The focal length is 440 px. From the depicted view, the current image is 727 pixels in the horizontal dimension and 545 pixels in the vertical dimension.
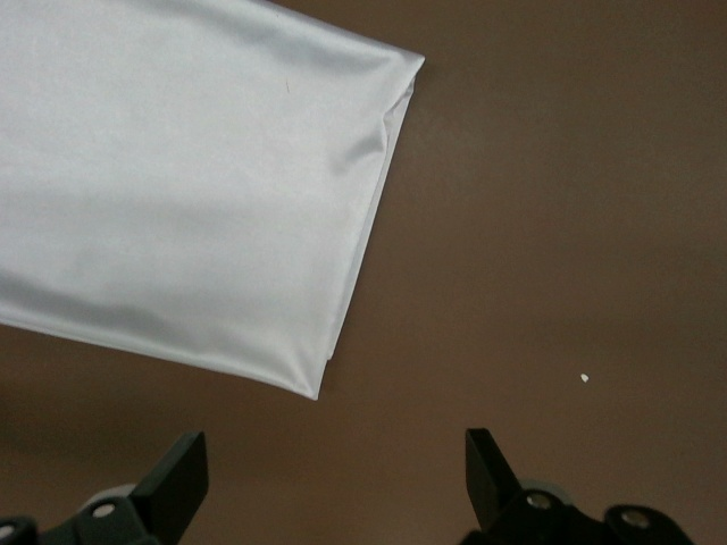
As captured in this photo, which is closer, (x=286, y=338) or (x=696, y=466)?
(x=286, y=338)

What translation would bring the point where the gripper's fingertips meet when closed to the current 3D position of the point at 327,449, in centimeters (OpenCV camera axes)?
(-3.2, 13.4, 32.3)

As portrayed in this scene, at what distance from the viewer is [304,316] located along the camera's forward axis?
44.7 centimetres

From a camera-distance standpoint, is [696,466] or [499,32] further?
[696,466]

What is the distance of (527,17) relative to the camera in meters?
0.419

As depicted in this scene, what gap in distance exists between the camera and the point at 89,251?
0.413 metres

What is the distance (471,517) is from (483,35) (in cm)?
53.3

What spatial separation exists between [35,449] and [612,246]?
646 millimetres

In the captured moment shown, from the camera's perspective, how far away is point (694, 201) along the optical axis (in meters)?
0.477

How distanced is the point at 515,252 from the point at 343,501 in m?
0.340

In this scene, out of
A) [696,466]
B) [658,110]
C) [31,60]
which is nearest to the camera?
[31,60]

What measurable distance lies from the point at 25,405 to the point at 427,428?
419 mm

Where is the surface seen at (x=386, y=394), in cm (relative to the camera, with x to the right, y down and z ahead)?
(2.3, 13.2, 48.2)

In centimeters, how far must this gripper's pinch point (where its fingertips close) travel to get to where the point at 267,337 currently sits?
29.6

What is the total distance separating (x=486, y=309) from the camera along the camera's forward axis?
0.475 metres

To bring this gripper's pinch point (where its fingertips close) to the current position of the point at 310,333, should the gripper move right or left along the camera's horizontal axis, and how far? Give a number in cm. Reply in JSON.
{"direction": "left", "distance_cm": 4.6}

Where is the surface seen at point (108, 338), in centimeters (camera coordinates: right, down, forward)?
(-25.3, 6.3, 42.9)

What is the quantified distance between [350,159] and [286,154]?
0.198 ft

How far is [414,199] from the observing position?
0.443 meters

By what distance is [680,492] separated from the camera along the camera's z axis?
1.814 ft

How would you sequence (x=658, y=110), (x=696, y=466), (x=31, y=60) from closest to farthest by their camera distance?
(x=31, y=60), (x=658, y=110), (x=696, y=466)

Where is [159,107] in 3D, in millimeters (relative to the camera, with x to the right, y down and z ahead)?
(-188, -152, 397)

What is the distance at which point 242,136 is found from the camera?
0.409 metres

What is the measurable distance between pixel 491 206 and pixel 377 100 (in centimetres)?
15.6

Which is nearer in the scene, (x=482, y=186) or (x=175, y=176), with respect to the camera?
(x=175, y=176)

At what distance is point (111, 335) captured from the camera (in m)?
0.428

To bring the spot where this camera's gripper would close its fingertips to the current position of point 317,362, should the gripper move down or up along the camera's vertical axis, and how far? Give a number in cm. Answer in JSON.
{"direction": "down", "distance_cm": 3.1}
